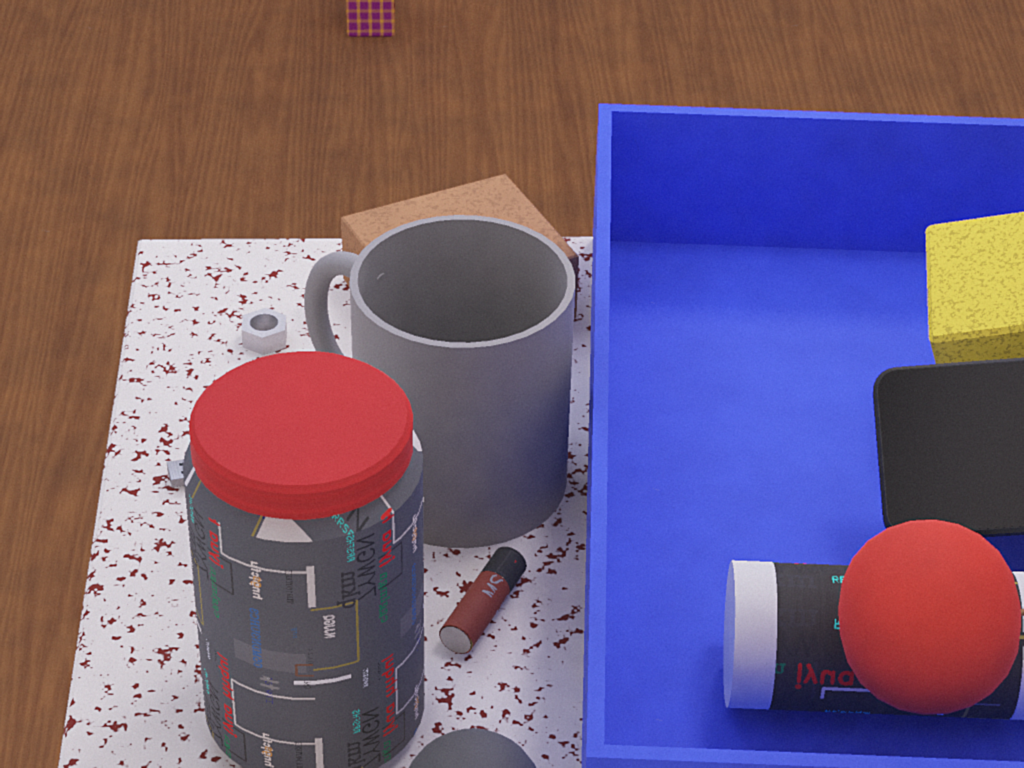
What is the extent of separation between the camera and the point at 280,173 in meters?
2.261

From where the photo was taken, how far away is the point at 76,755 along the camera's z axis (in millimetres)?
856

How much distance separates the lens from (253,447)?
77.2cm

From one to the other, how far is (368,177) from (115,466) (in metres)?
1.298

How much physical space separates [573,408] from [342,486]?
271 millimetres

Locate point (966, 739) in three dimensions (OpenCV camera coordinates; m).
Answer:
(0.168, 0.131, 0.866)

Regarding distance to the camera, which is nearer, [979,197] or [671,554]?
[671,554]

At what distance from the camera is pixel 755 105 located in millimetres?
2374

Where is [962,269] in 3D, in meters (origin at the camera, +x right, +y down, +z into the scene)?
(0.184, -0.047, 0.958)

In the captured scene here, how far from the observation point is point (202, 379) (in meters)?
1.029

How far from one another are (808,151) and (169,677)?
0.392 m

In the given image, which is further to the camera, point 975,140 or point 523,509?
point 975,140

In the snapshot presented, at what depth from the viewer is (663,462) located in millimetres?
986

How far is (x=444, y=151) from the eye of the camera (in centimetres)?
229.7

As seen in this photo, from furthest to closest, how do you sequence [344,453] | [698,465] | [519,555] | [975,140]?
[975,140], [698,465], [519,555], [344,453]

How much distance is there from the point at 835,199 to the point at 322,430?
0.392m

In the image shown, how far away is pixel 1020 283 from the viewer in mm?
944
